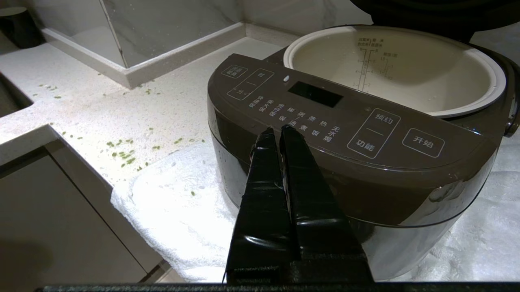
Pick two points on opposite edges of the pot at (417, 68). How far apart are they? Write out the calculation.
Physical span ≈ 22.8 cm
Edges: (310, 33), (499, 96)
Span in the image = √((499 − 310)² + (96 − 33)²) = 199 px
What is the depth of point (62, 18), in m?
0.667
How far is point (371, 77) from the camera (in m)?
0.420
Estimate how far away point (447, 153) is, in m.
0.156
